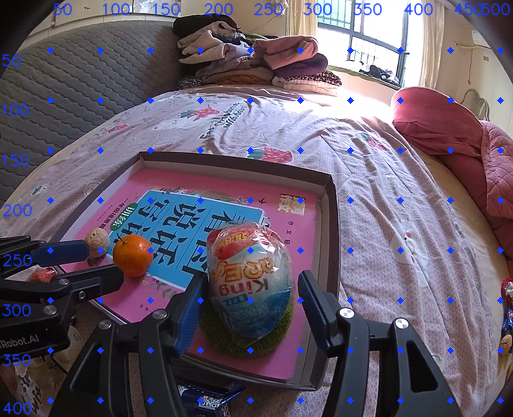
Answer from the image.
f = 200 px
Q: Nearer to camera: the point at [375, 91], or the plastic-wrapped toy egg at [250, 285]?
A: plastic-wrapped toy egg at [250, 285]
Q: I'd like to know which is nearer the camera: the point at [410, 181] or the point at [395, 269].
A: point at [395, 269]
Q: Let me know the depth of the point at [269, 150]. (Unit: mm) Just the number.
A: 328
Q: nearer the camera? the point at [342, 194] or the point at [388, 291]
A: point at [388, 291]
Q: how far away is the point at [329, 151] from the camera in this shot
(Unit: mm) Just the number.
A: 331
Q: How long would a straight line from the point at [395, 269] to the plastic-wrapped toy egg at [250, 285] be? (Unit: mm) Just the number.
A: 166
